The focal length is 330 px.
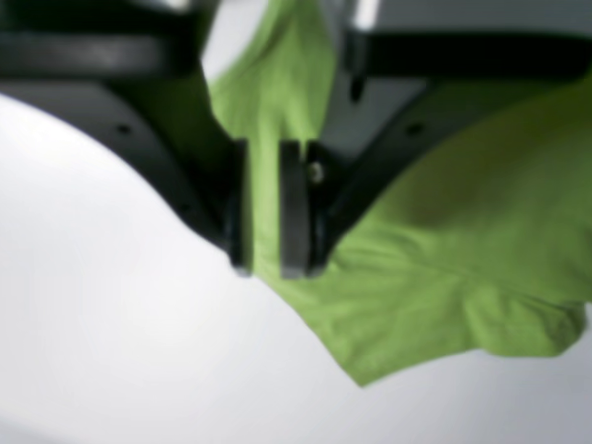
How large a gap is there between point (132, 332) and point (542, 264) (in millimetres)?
264

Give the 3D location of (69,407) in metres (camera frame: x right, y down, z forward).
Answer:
(-0.170, 0.139, 0.239)

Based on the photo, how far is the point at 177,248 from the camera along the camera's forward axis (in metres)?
0.202

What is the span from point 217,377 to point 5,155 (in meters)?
0.195

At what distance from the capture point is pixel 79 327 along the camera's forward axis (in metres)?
0.217

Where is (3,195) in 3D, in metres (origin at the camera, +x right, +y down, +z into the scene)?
(-0.173, -0.016, 0.184)

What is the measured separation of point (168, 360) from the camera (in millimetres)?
231

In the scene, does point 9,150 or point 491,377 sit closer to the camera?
point 9,150

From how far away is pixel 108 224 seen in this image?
193 mm

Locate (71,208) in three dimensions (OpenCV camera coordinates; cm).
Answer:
(-13.4, -0.8, 18.9)

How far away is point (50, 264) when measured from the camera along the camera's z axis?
0.200 metres

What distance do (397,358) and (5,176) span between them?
0.277 m

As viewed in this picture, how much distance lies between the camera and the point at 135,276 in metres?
0.207

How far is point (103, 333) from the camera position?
8.65 inches

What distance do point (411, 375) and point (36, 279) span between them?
0.858ft

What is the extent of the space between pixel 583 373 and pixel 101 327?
1.105 ft

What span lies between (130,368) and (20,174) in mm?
148

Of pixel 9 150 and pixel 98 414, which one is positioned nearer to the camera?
pixel 9 150

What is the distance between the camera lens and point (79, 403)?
0.238m

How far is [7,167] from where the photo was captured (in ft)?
0.588
